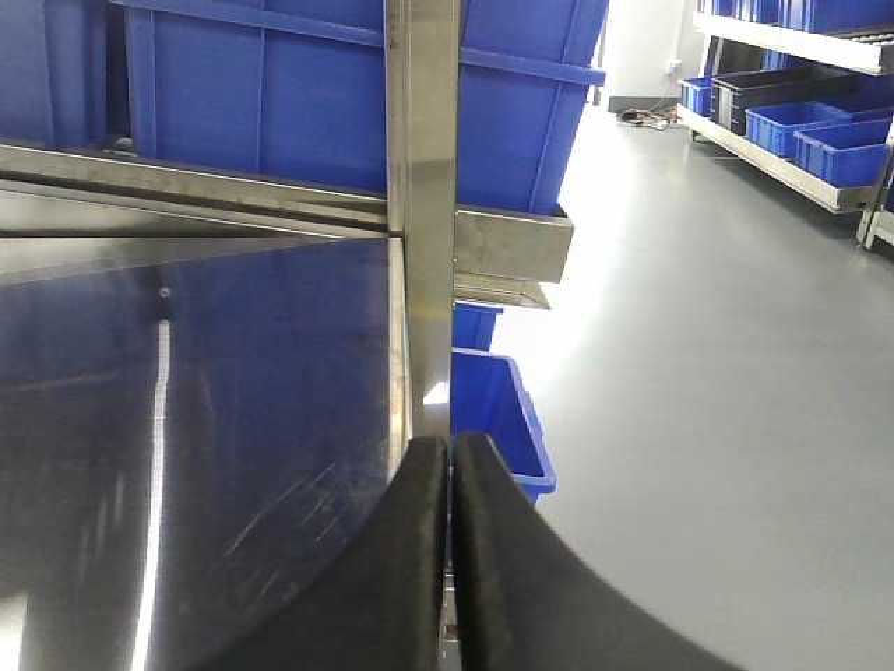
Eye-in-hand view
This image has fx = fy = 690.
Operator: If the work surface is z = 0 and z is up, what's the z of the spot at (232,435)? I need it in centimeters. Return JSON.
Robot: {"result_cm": 0.0}
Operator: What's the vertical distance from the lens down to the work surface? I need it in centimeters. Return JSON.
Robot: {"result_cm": 23.4}
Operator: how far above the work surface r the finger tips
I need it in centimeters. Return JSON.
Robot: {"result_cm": 15.3}
